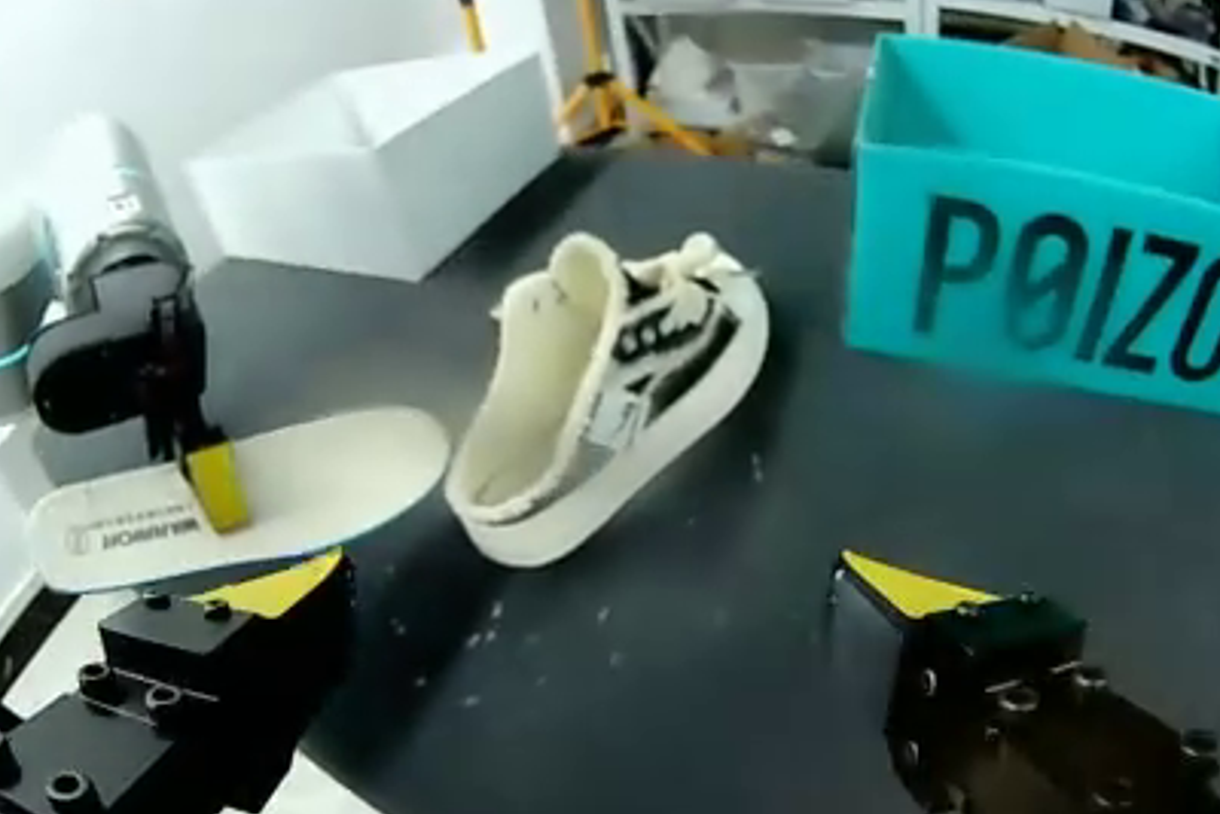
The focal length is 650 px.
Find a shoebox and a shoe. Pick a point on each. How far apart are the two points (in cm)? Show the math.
Shoebox: pixel (373, 169), depth: about 52.9 cm
Shoe: pixel (626, 358), depth: about 34.1 cm
Difference across the image: about 26.7 cm
Depth difference = 52.9 - 34.1 = 18.8 cm
Straight-line distance = sqrt(difference across the image^2 + depth difference^2) = sqrt(26.7^2 + 18.8^2) = 32.7 cm
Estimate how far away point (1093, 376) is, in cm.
34.4
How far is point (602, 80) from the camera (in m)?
2.23
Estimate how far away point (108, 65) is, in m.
1.08
